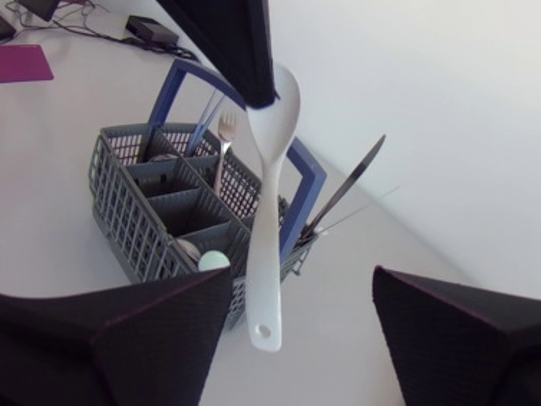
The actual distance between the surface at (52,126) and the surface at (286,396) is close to 52.7 cm.
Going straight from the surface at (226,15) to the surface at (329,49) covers 75.6 cm.
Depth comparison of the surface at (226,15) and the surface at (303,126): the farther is the surface at (303,126).
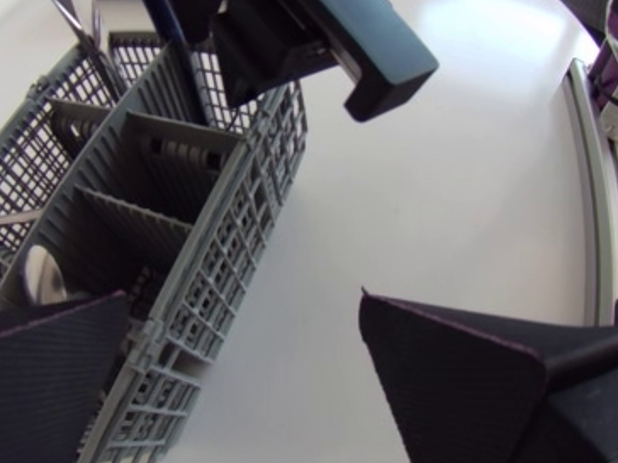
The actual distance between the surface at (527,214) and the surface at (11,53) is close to 67.1 cm.
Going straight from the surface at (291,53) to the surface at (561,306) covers 27.4 cm.
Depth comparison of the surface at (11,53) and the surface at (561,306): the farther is the surface at (11,53).
